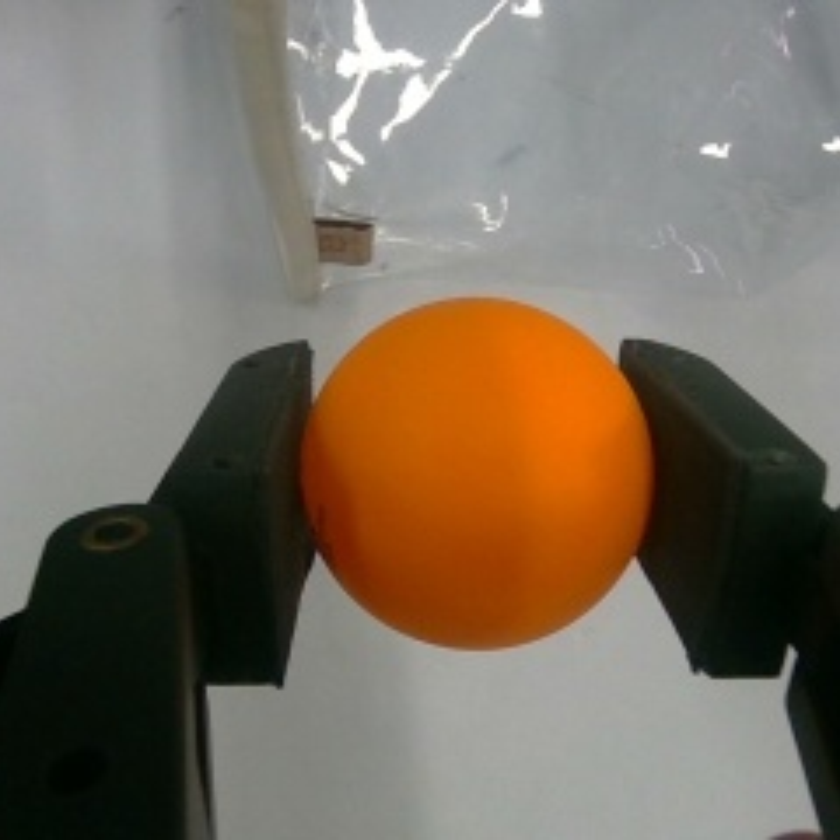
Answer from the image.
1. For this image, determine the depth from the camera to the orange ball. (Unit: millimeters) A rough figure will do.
Approximately 80 mm.
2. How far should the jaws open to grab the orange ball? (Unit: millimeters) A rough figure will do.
Approximately 41 mm.
